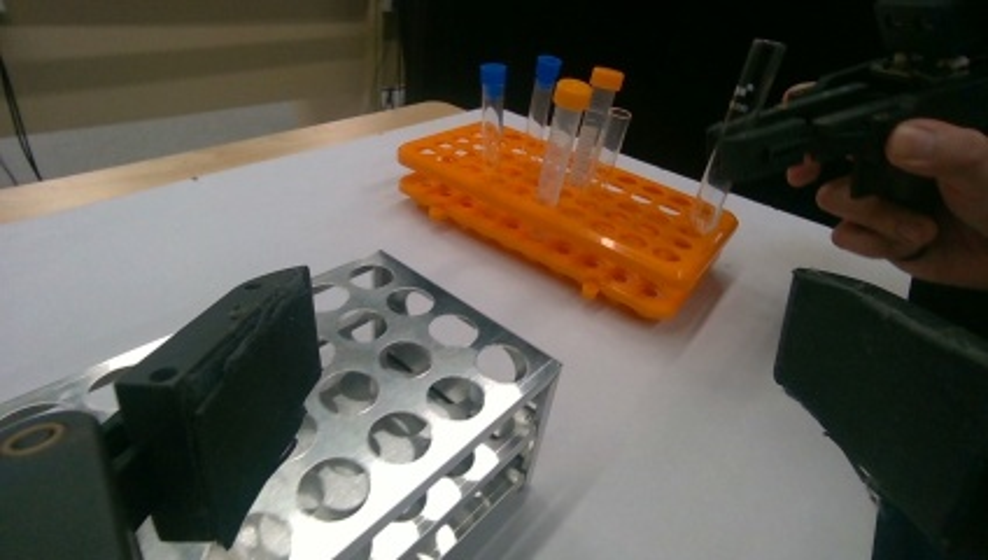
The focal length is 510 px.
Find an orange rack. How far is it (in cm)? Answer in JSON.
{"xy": [616, 239], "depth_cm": 32.3}
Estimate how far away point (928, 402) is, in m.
0.066
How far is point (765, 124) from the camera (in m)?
0.261
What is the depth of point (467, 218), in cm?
38.0
